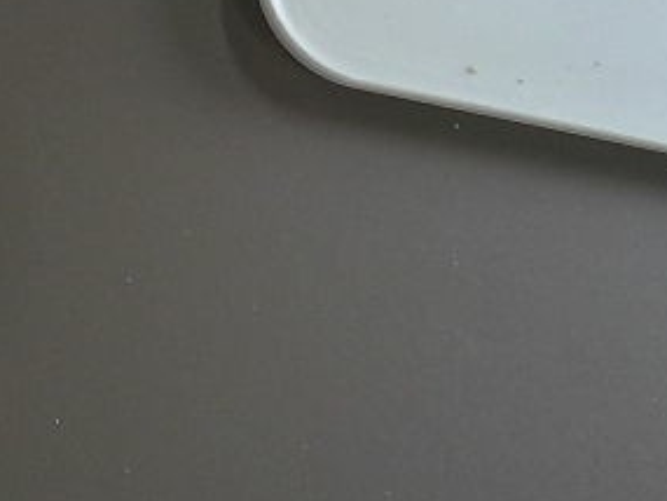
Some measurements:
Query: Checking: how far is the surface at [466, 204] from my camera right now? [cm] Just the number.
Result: 32.6
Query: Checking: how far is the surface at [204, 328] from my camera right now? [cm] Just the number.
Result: 29.5
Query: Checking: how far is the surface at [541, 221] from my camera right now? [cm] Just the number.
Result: 33.4
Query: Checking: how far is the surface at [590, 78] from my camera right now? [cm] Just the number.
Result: 34.4
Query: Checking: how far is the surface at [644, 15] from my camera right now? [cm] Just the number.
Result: 35.4
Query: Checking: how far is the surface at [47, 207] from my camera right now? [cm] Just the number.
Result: 28.4
